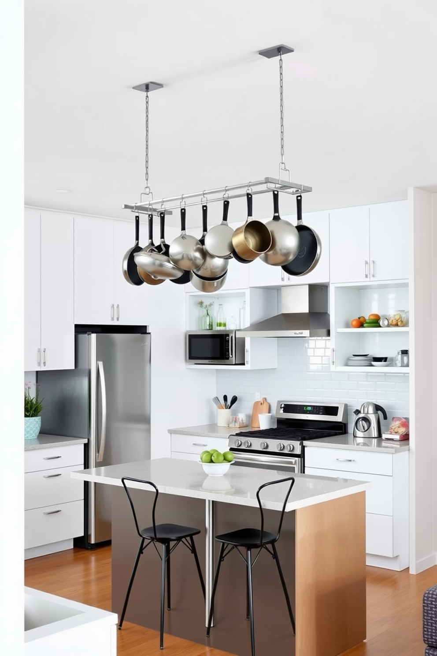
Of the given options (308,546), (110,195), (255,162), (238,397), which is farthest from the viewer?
(238,397)

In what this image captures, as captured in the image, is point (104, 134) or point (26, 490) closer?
point (104, 134)

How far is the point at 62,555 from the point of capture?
18.8 ft

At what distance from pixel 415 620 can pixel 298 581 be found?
1130 millimetres

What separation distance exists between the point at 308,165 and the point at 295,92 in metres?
1.32

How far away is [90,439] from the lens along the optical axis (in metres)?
5.89

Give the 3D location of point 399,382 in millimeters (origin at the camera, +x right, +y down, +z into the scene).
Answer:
(1447, 435, 5891)

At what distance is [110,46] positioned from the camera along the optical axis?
2689 millimetres

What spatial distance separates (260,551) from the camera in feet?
12.1

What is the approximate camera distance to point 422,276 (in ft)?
17.6

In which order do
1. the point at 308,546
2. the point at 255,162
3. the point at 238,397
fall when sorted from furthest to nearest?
the point at 238,397, the point at 255,162, the point at 308,546

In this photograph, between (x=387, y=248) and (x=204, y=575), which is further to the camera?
(x=387, y=248)

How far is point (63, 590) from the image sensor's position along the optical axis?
191 inches

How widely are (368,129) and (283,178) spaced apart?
3.80 ft

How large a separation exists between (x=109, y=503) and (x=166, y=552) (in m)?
2.20

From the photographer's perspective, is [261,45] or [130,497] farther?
[130,497]

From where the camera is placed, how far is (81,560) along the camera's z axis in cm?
556

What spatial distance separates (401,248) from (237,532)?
8.96 ft

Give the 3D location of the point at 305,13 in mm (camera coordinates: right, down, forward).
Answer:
(288, -1034, 2426)

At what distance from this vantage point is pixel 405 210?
5527 mm

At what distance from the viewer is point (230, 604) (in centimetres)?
387

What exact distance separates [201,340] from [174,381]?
1.49 feet

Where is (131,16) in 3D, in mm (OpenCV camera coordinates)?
(-286, -1022, 2418)
